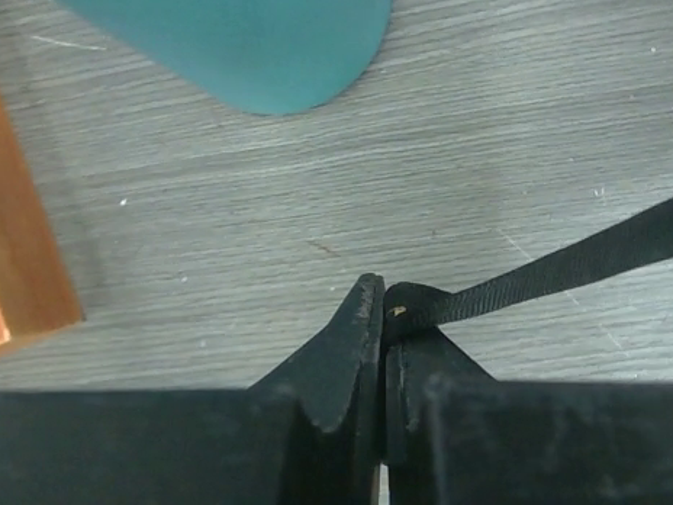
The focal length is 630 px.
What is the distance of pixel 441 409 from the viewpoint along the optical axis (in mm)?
34

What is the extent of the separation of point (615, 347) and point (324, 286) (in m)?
0.126

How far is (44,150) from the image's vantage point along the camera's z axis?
301mm

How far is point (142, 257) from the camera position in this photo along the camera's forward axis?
293mm

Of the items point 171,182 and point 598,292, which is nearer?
point 598,292

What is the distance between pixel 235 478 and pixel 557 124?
25.0 cm

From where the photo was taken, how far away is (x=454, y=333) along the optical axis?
0.875 feet

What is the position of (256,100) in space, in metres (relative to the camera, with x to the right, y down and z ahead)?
(-0.031, -0.059, 0.246)

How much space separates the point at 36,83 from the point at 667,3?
0.283 meters

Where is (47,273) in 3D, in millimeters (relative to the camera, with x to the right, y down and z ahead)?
(-127, 9, 288)

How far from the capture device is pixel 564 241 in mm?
255

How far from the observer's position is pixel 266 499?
3.4 cm

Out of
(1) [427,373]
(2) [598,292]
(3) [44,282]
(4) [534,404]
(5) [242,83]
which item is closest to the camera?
(4) [534,404]

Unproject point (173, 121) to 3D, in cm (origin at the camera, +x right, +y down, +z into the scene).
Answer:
(-7.3, -5.9, 28.7)

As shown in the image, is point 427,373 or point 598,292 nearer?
point 427,373

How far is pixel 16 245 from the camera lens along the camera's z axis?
27.7cm

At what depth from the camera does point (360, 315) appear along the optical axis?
4.66 inches

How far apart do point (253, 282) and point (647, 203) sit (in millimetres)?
172

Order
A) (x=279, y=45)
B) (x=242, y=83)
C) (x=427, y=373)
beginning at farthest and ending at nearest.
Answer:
(x=242, y=83) → (x=279, y=45) → (x=427, y=373)

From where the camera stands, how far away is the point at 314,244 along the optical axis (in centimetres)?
27.7

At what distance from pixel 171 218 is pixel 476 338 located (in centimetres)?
14.5

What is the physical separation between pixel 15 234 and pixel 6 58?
89 mm

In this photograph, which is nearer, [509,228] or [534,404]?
[534,404]
